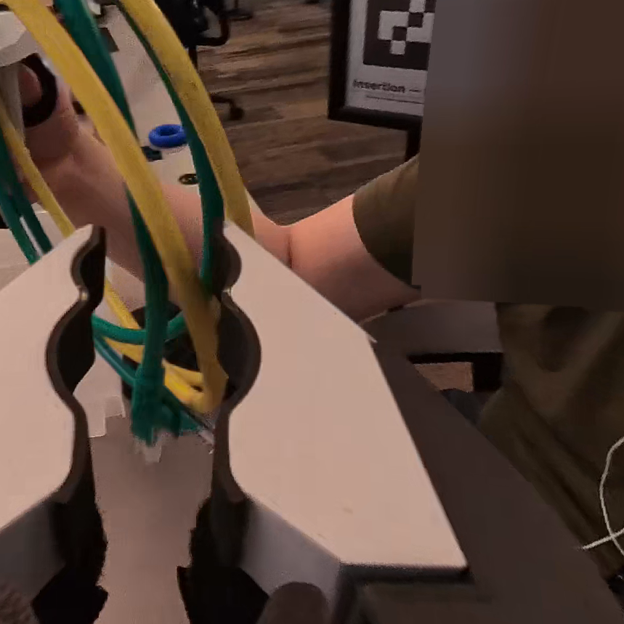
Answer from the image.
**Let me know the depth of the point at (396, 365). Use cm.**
9.7 centimetres.

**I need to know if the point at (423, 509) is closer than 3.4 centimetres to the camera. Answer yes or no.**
No.

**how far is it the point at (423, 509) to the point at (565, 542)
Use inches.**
0.6 inches.

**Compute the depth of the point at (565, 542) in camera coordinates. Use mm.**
76 millimetres.

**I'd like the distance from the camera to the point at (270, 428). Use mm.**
81 millimetres.

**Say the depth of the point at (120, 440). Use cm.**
44.4 centimetres.

